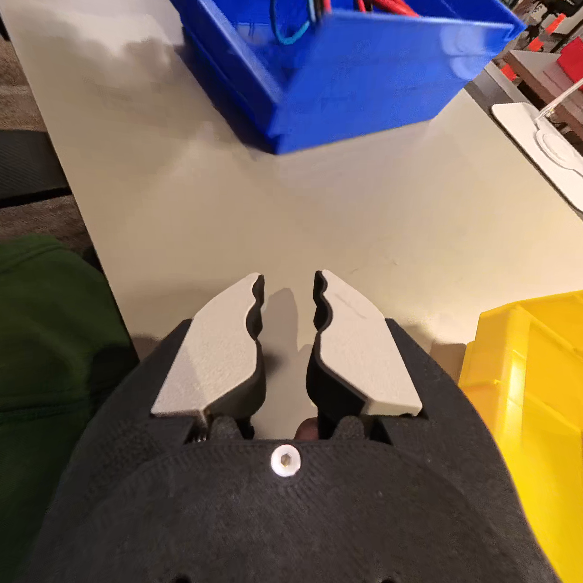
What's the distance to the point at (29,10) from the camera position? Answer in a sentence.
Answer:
The range from the camera to the point at (29,10) is 20.1 centimetres.
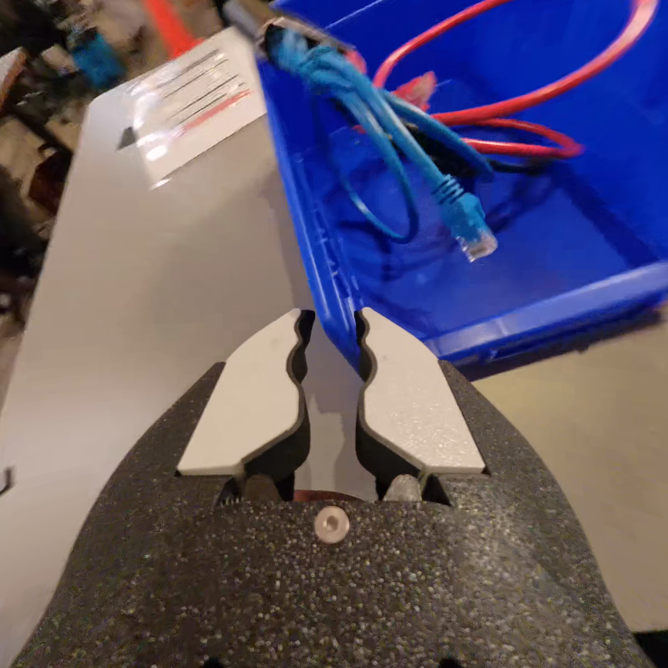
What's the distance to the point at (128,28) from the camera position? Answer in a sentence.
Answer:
The range from the camera to the point at (128,28) is 275.8 centimetres.
